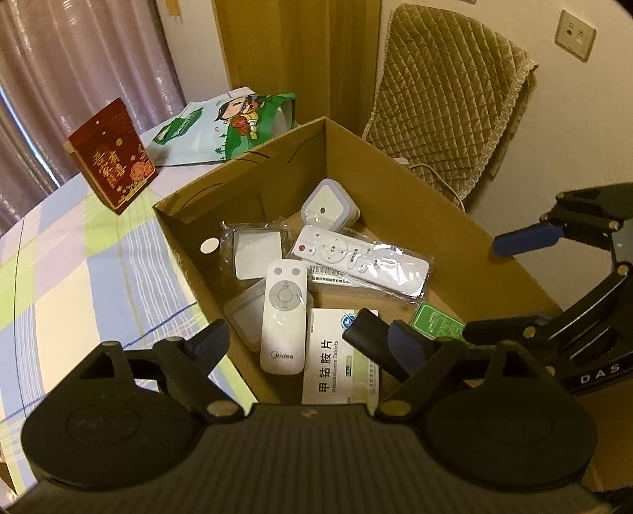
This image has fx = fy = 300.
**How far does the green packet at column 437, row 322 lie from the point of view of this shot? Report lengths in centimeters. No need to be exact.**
25 cm

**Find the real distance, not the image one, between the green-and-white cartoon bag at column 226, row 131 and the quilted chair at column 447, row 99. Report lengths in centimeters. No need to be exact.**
54 cm

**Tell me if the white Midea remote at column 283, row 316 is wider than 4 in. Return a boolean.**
false

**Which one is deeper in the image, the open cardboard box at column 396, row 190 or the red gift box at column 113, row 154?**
the red gift box

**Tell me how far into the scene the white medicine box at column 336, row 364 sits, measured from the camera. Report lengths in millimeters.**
263 mm

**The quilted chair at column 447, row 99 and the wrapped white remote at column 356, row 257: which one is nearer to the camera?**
the wrapped white remote

